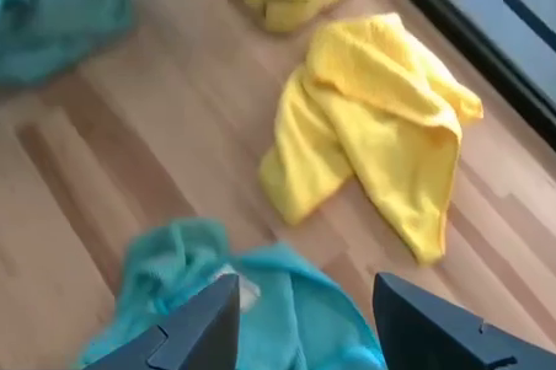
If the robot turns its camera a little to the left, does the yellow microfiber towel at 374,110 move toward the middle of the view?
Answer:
no
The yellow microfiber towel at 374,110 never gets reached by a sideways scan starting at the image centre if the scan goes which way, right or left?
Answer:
left
